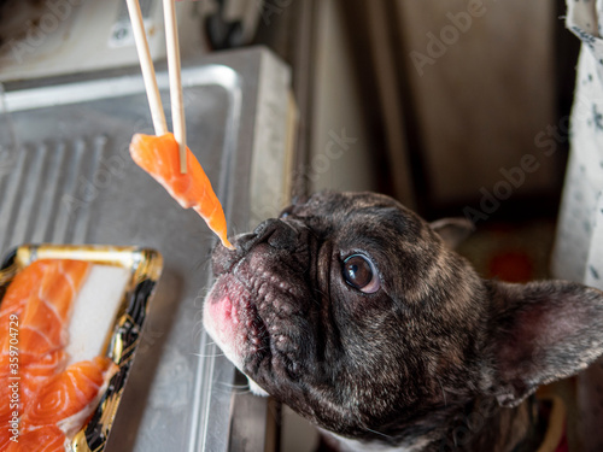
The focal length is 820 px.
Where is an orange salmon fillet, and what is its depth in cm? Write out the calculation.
Location: (179, 182)
Edge pixels: (138, 134), (232, 247)
Size in pixels = sqrt((232 - 138)^2 + (247 - 134)^2) = 147 px
Real size: about 7.5 cm
Depth = focal length * real size / size in pixels = 820 * 7.5 / 147 = 41.8 cm
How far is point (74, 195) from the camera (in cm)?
60.9
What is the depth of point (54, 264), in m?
0.520
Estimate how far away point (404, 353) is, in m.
0.469
